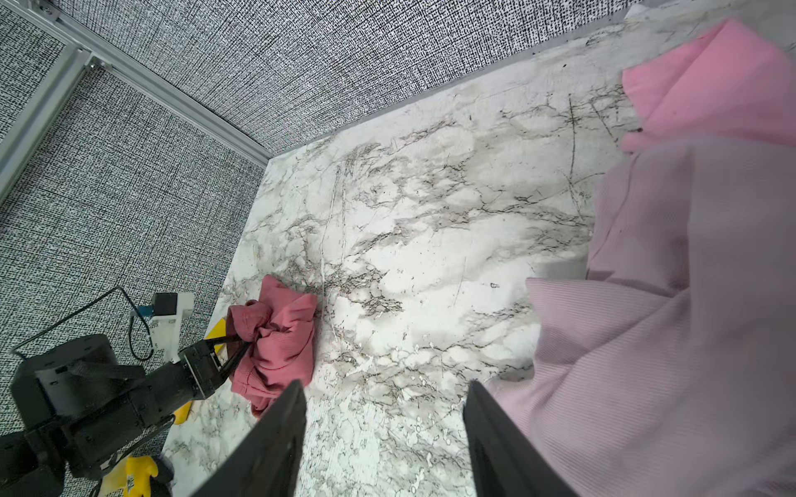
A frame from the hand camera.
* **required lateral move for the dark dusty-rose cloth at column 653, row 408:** right
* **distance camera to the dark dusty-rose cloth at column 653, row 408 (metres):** 0.140
